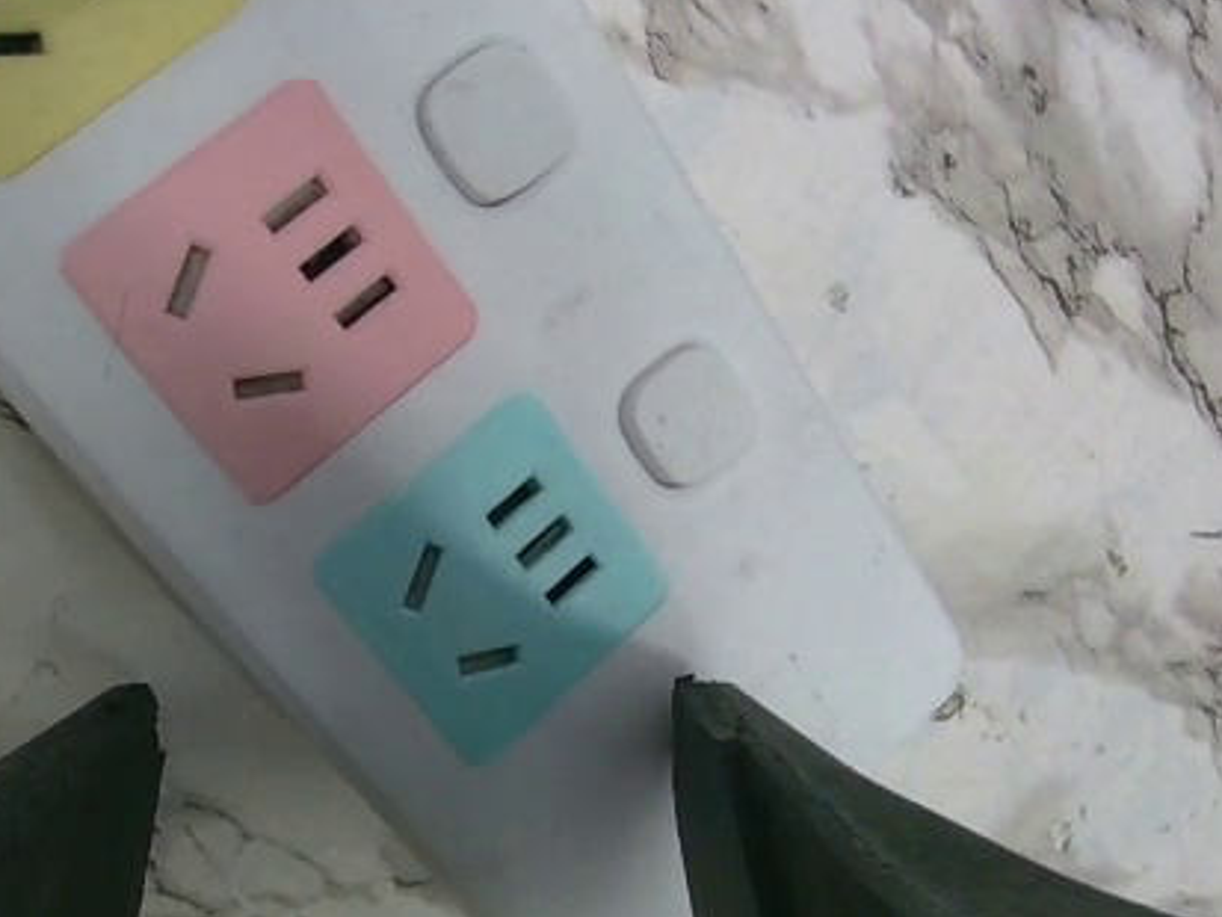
Which way would a fan aimed from the teal outlet at the socket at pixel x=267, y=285 push the air, left or right as seen by the camera? Answer: left
A curtain drawn across the picture starting from the right side would cover which first, the teal outlet or the socket? Answer: the teal outlet
After turning the picture upside down, would the socket end up nearer the top edge than the teal outlet? Answer: no
